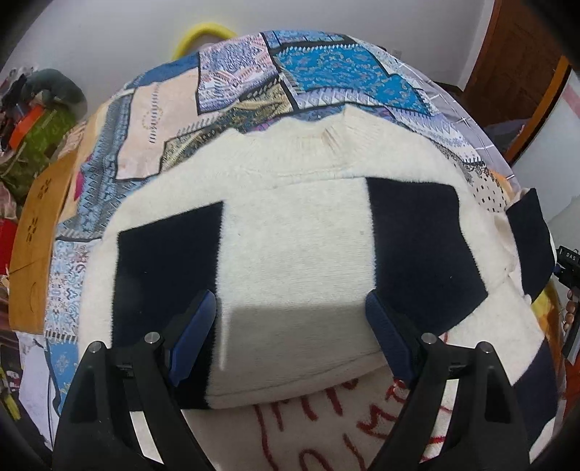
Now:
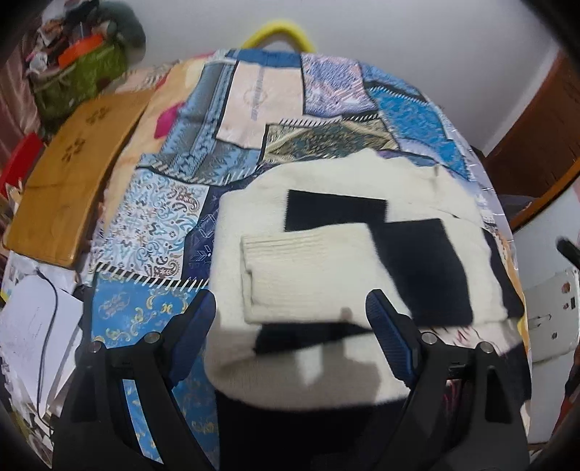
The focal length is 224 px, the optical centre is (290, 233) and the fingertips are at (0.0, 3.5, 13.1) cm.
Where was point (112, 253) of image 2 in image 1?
[50, 322]
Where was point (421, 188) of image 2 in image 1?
[306, 153]
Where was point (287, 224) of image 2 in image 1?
[117, 275]
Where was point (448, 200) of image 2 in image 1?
[361, 155]
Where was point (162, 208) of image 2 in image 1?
[69, 274]
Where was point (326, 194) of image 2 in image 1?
[152, 222]
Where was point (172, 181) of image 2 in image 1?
[76, 244]
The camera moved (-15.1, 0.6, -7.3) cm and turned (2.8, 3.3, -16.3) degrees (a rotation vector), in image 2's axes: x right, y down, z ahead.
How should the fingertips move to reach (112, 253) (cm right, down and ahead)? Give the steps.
In image 1: (50, 322)
Lens distortion: too large to triangulate
Depth ~ 19.3 cm
Right of the camera ~ -20.2 cm
Down from the camera ~ 2.3 cm
From the fingertips = (right, down, depth) - fingertips = (-20.2, 2.3, 19.3) - (0.0, 3.5, 13.1) = (-20.2, -1.2, 6.2) cm
If I closed now, would that point be between the fingertips? no
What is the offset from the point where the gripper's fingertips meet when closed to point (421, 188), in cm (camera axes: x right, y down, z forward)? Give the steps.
In image 1: (306, 153)
Lens distortion: too large to triangulate
Depth ~ 24.8 cm
Right of the camera ~ 16.9 cm
Down from the camera ~ -5.8 cm
From the fingertips = (right, down, depth) - fingertips = (16.9, -5.8, 24.8) - (0.0, 3.5, 13.1) = (16.9, -9.3, 11.7) cm
If I closed now, would that point be between the fingertips? no
